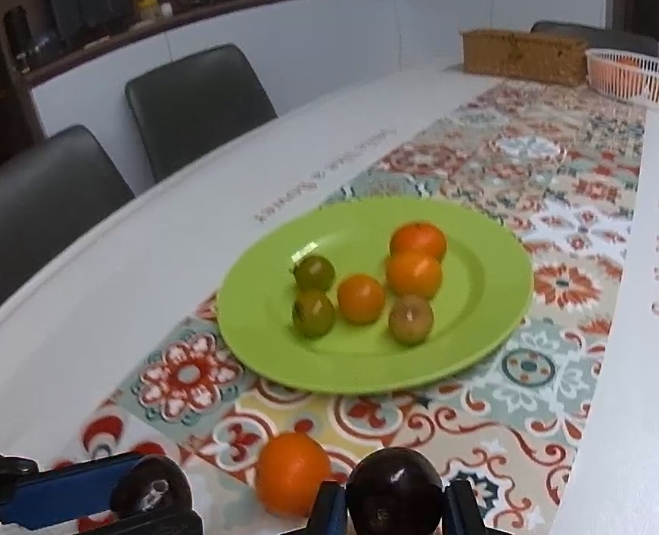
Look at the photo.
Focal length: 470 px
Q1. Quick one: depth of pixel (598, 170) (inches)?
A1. I'd say 18.4in.

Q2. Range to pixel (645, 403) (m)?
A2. The camera is 0.213m from pixel (645, 403).

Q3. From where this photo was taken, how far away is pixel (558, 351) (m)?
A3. 0.258m, roughly.

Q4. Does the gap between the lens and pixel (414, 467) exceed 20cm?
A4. No.

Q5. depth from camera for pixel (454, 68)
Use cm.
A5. Approximately 100.8cm.

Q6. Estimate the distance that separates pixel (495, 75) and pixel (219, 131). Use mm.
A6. I'd say 673mm.

